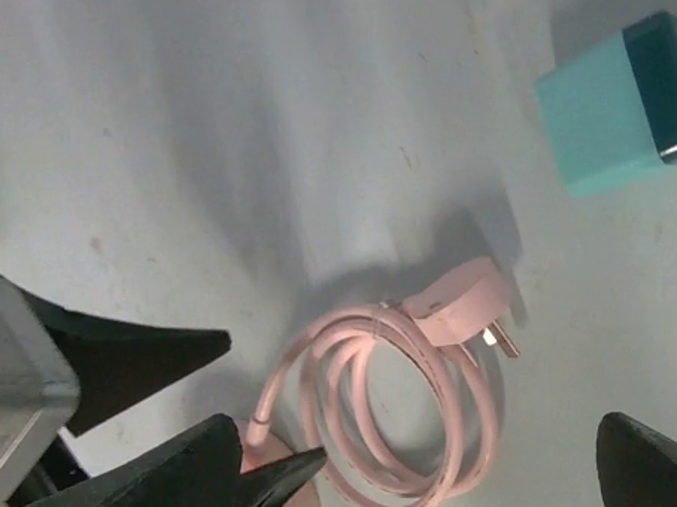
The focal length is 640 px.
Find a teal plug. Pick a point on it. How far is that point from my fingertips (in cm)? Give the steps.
Where the fingertips would meet: at (415, 427), depth ~ 14.9 cm
Teal plug: at (625, 109), depth ~ 18.6 cm
Forward = object depth - fingertip depth = 18.6 - 14.9 = 3.7 cm
Right of the fingertips ~ 6.1 cm
Down from the fingertips ~ -8.8 cm
Total distance = sqrt(forward**2 + right**2 + down**2) = sqrt(3.7**2 + 6.1**2 + (-8.8)**2) = 11.3 cm
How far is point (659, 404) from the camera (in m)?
0.227
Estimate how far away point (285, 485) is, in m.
0.260
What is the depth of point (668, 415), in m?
0.226
